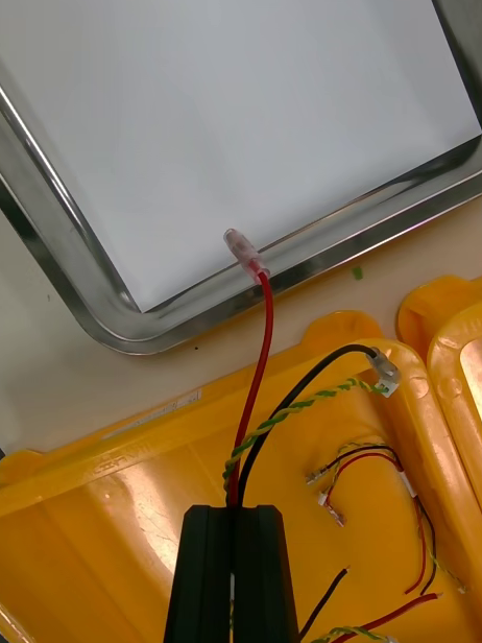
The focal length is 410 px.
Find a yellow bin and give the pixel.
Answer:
(118, 475)

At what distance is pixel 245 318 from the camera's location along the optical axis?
0.262 meters

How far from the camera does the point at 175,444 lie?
213 millimetres

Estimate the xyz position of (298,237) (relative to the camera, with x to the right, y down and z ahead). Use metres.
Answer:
(0.032, -0.047, 0.232)

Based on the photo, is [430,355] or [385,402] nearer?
[430,355]

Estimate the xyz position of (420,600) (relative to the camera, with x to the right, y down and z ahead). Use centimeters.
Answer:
(14.4, 22.3, 33.0)

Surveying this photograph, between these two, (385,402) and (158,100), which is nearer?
(158,100)

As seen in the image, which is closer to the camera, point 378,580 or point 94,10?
point 94,10

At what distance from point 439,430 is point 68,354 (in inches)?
9.00

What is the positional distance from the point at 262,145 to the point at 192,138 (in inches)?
1.50

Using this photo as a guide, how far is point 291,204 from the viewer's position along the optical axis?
23.1 centimetres

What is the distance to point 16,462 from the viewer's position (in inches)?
11.54

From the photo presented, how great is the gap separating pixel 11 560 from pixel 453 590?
330 mm

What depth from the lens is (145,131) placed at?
0.727 ft

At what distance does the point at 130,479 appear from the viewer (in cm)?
30.3

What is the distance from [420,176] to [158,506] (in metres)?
0.284

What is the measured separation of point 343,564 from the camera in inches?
12.57

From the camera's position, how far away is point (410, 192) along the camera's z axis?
215 mm
